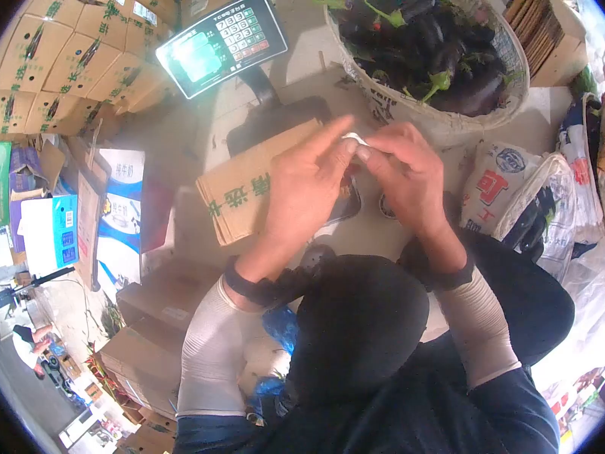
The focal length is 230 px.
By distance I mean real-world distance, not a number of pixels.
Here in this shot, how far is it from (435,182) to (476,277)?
159 millimetres

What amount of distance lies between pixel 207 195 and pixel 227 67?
25.9 cm

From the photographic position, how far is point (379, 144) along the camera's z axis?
0.216m

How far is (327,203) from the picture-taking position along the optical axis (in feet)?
0.740

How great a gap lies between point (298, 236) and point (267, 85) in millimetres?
529

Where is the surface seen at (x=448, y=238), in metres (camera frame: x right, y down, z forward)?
(0.165, 0.015, 0.228)

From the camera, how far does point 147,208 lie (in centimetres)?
78.2

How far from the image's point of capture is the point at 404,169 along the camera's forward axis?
0.214 meters

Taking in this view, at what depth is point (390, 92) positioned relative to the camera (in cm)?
37.9

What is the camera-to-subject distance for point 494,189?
1.469ft

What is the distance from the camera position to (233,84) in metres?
0.654

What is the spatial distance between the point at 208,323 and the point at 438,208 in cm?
29.9

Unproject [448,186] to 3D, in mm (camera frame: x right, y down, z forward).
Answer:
(470, -125, 638)

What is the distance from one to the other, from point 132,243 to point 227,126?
471 millimetres

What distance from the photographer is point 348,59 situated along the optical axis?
39.3 cm

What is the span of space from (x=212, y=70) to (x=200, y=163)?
0.414m

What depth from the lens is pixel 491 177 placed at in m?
0.459

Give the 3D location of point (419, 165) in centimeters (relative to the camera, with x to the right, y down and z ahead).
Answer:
(11.5, -6.0, 20.3)
